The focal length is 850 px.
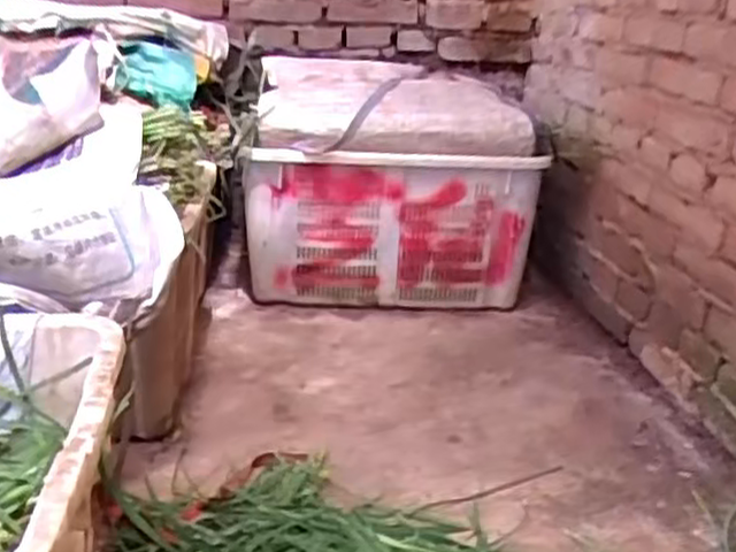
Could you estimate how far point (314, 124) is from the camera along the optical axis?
1492 millimetres

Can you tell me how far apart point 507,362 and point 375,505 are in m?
0.470

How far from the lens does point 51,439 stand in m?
0.924

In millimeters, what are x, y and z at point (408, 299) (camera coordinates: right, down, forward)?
(80, 46, 1683)

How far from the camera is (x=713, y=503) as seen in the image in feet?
3.976

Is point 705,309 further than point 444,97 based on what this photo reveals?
No

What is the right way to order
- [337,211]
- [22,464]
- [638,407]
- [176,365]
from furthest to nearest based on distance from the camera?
[337,211], [638,407], [176,365], [22,464]

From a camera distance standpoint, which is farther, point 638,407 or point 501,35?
point 501,35

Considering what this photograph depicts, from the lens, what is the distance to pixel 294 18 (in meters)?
1.815

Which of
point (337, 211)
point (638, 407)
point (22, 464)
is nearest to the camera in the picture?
point (22, 464)

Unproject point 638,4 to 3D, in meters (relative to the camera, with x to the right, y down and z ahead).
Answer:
(0.515, -0.517, 1.635)

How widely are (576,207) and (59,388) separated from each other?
1.202 meters

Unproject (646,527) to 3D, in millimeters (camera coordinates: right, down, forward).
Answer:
(377, 340, 1165)

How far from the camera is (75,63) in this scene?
4.135ft

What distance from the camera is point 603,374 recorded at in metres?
1.517

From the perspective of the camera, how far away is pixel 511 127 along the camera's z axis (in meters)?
1.544

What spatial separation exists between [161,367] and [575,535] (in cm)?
63.5

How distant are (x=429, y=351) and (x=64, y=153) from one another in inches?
29.15

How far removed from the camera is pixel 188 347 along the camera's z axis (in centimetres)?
135.2

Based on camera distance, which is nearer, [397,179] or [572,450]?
[572,450]

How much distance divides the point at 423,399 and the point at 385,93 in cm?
55.8

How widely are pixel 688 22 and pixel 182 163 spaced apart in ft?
2.856

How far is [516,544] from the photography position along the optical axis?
3.664 feet
